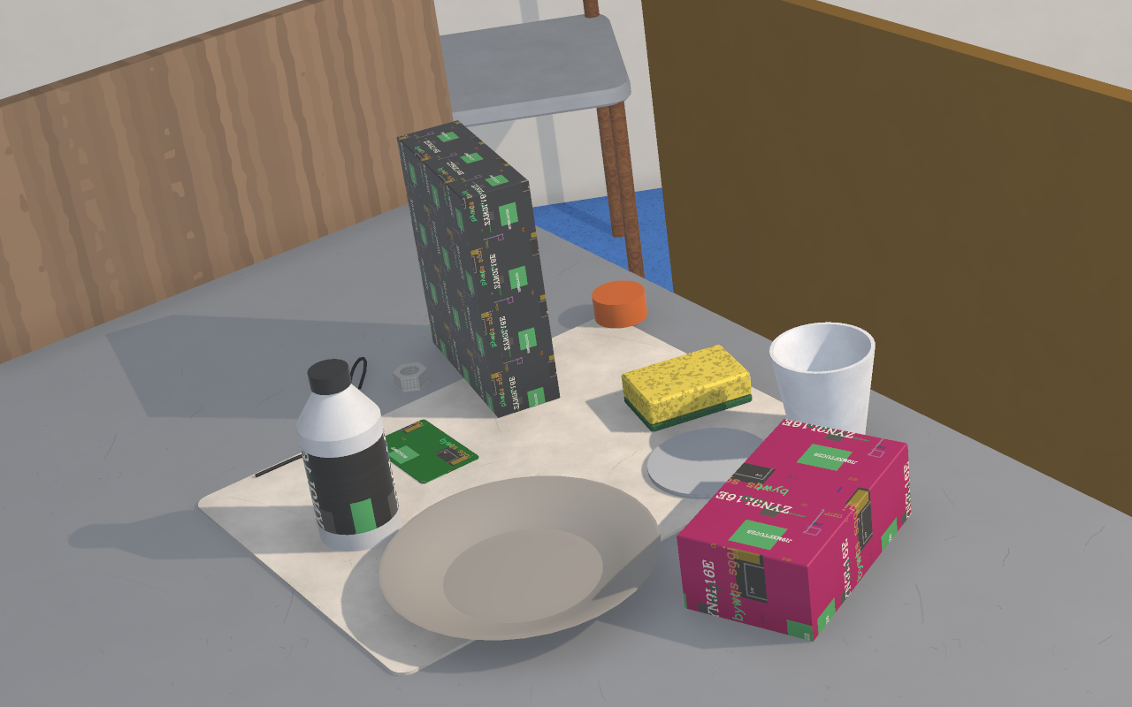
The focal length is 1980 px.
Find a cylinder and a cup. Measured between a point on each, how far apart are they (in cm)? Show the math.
Cylinder: at (619, 304), depth ≈ 171.4 cm
Cup: at (825, 390), depth ≈ 146.3 cm
Gap in the image plane ≈ 16.1 cm
Depth gap = 171.4 − 146.3 = 25.1 cm
Distance = √(gap in the image plane² + depth gap²) = √(16.1² + 25.1²) = 29.8 cm
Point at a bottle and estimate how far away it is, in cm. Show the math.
Pixel: (347, 461)
Edges: (325, 360), (365, 549)
Apparent span = √((365 − 325)² + (549 − 360)²) = 193 px
True span ≈ 14.6 cm
Depth = focal length × true span / apparent span = 1980 × 14.6 / 193 = 149.8 cm
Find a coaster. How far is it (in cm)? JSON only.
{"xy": [699, 460], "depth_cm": 151.2}
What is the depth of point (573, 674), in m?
1.312
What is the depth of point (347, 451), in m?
1.428
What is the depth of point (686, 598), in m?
1.354
